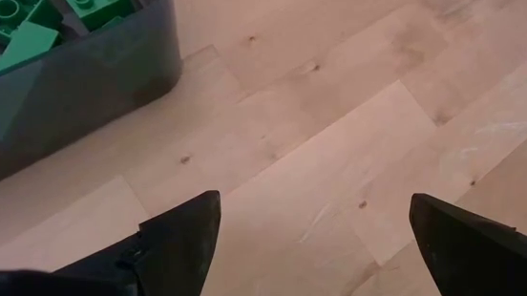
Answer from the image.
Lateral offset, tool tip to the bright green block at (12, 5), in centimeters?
17.0 cm left
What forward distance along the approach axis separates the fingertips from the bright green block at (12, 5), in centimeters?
10.1 cm
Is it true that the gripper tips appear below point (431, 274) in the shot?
no
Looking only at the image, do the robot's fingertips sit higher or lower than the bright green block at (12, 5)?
lower
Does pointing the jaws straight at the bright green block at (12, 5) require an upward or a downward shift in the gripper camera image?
up
